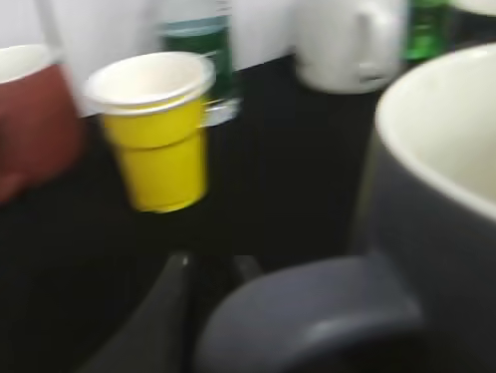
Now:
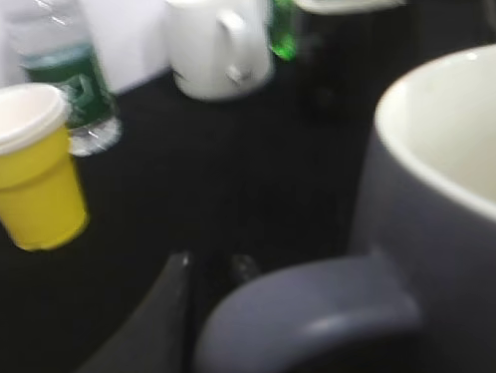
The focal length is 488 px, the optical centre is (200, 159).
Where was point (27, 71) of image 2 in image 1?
[165, 39]
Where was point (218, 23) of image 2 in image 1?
[357, 17]
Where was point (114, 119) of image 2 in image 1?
[236, 96]
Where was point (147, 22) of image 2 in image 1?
[278, 5]
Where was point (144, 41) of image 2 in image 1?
[271, 24]
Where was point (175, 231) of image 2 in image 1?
[290, 219]
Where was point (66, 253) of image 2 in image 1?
[181, 219]
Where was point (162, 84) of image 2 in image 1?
[280, 67]
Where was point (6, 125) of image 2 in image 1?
[145, 88]
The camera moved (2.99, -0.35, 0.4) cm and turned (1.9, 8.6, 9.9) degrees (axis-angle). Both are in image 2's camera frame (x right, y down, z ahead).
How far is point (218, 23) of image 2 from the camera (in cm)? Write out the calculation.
Same point in image 1: (357, 17)
Lens distortion: small
Corrected for the turn = (357, 17) rotated by (-1.9, -8.6, -9.9) degrees = (255, 21)
Parallax in x = 255 − 218 = 37 px
Pixels from centre = 255 − 200 = 55 px
Depth = (focal length × move right − pixels from centre × move ahead) / parallax = (488 × 2.99 − 55 × 0.4) / 37 = (1459.12 − 22) / 37 = 1437.12 / 37 = 38.8 cm
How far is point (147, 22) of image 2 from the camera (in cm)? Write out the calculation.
Same point in image 1: (278, 5)
Lens distortion: small
Corrected for the turn = (278, 5) rotated by (-1.9, -8.6, -9.9) degrees = (178, 19)
Parallax in x = 178 − 147 = 31 px
Pixels from centre = 178 − 200 = -22 px
Depth = (focal length × move right − pixels from centre × move ahead) / parallax = (488 × 2.99 − (-22) × 0.4) / 31 = (1459.12 − (-8.8)) / 31 = 1467.92 / 31 = 47.4 cm
